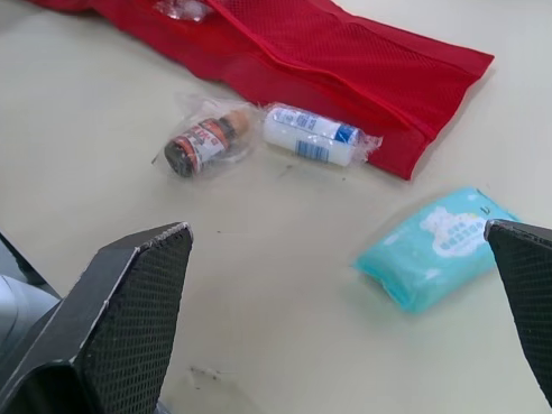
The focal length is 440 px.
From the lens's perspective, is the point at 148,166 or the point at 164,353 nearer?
the point at 164,353

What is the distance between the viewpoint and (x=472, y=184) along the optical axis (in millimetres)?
290

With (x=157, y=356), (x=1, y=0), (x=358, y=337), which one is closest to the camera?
(x=157, y=356)

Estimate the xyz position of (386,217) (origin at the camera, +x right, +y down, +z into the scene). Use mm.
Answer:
(69, 6, 272)

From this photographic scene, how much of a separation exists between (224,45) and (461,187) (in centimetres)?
22.8

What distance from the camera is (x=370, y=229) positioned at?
266 millimetres

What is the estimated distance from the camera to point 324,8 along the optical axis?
0.416 m

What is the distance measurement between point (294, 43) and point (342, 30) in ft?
0.156

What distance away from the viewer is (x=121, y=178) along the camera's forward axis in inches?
11.47

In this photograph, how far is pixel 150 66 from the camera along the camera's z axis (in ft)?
1.232

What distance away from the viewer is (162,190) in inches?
11.25

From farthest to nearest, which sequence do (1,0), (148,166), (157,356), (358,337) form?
1. (1,0)
2. (148,166)
3. (358,337)
4. (157,356)

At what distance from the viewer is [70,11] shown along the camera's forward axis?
0.430 m

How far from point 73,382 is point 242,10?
40.9 cm

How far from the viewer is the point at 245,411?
0.200 meters

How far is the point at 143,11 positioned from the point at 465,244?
344mm

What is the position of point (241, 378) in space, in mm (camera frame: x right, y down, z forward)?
(-17, 83, 210)

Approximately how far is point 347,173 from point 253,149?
68 mm

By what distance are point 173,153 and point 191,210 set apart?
4.4 centimetres

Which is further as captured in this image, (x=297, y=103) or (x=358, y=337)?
(x=297, y=103)

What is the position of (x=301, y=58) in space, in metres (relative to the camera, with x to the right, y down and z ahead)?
(0.021, -0.124, 0.368)

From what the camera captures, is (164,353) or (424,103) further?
(424,103)

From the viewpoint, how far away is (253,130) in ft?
1.062
